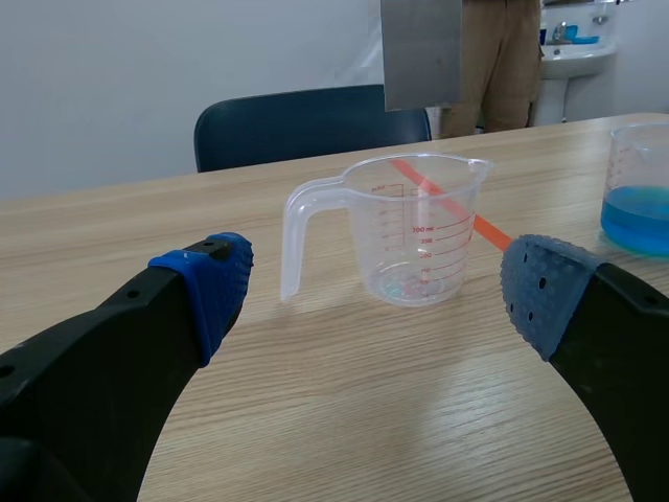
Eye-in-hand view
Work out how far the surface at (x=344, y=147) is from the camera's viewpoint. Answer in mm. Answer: 722 mm
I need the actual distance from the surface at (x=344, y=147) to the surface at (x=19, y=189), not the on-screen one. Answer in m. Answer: 0.656 m
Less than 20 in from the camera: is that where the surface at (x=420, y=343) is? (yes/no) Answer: yes
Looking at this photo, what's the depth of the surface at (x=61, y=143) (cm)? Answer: 80.9 cm
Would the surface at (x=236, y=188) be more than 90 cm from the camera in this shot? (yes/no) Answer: no
